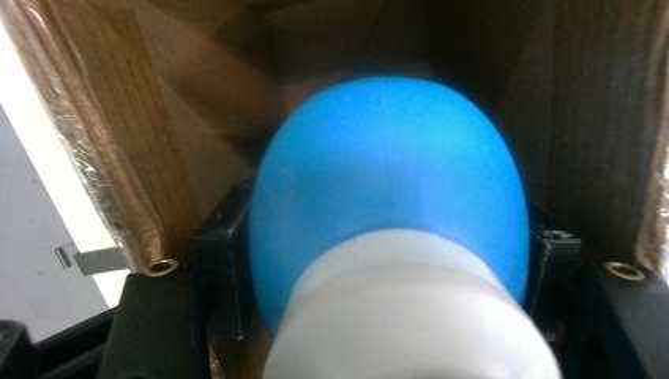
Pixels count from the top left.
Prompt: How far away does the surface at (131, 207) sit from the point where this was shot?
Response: 66 millimetres.

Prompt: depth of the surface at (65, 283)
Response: 1152 millimetres.

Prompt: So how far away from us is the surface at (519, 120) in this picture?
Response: 102 millimetres.

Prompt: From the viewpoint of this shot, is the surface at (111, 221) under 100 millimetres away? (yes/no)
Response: Yes.

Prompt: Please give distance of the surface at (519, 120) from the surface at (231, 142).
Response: 93 millimetres.

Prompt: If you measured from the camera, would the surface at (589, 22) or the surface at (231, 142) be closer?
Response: The surface at (589, 22).

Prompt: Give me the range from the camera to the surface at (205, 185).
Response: 83 millimetres.

